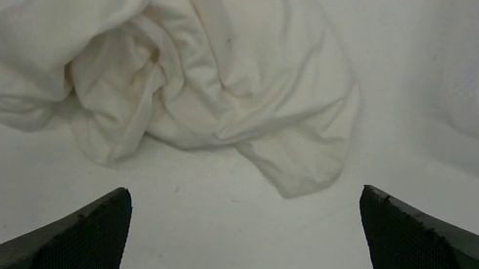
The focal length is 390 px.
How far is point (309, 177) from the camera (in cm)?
41.5
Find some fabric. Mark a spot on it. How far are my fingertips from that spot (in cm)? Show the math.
Where the fingertips would meet: pixel (246, 188), depth ≈ 14.9 cm
Fabric: pixel (181, 45), depth ≈ 36.2 cm
Forward = object depth − fingertip depth = 36.2 − 14.9 = 21.3 cm
Right of the fingertips ≈ -6.2 cm
Down from the fingertips ≈ -10.9 cm
Distance = √(forward² + right² + down²) = √(21.3² + (-6.2)² + (-10.9)²) = 24.7 cm
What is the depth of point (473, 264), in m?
0.080
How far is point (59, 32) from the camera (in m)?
0.287
